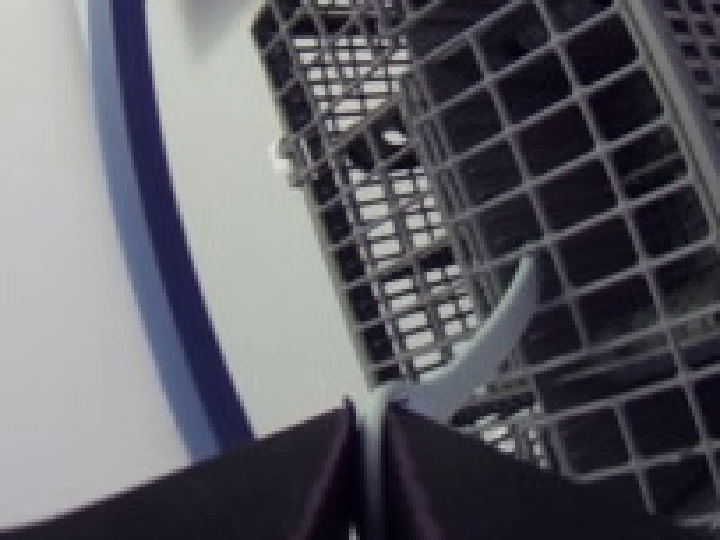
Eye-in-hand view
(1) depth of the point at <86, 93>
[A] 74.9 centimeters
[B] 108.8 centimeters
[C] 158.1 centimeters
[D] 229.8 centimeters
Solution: A
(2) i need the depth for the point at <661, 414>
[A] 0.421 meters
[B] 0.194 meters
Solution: B
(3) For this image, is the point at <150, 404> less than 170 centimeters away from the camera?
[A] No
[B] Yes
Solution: B
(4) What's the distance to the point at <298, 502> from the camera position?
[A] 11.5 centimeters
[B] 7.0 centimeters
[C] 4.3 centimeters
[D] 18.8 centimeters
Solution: B
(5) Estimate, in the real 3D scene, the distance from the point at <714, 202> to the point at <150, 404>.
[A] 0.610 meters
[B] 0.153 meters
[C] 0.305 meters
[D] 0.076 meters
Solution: A
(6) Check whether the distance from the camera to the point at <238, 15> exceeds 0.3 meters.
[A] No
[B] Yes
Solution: B
